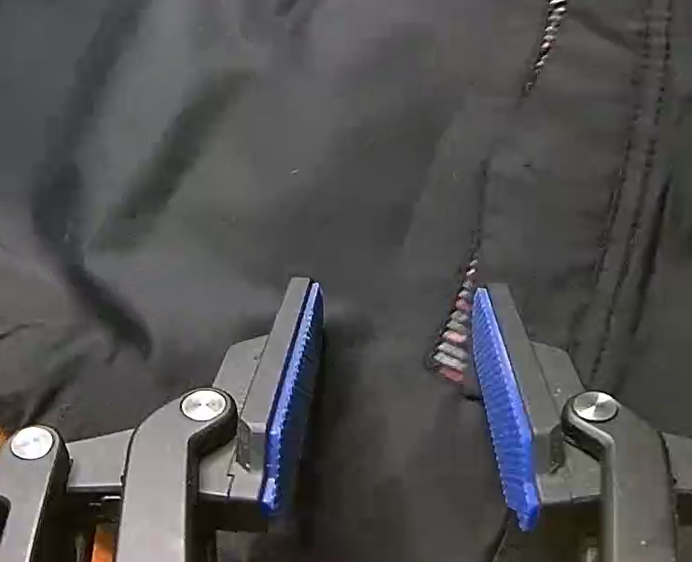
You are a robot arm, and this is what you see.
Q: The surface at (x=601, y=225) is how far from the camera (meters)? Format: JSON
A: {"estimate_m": 0.126}
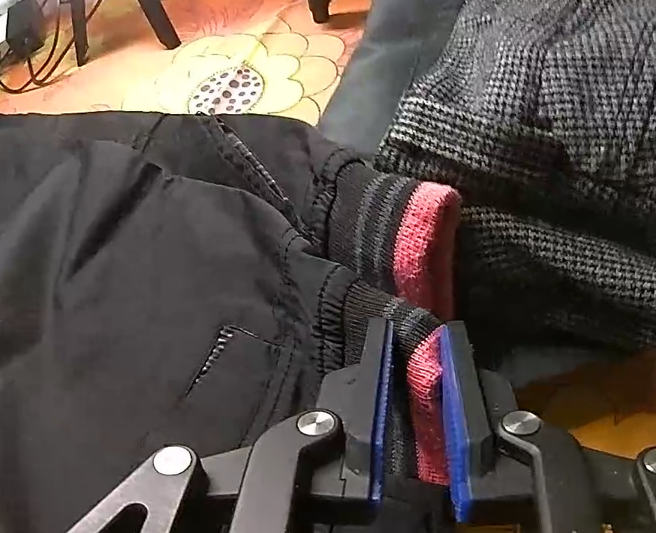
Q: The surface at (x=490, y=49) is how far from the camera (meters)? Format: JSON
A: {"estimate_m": 0.140}
